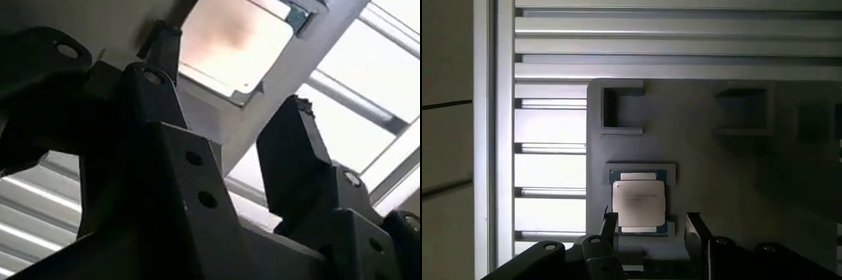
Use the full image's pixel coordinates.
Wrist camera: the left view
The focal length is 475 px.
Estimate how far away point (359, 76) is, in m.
0.23
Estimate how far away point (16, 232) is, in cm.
28.5
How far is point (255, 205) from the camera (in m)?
0.28
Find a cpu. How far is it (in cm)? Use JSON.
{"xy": [236, 36], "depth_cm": 19.6}
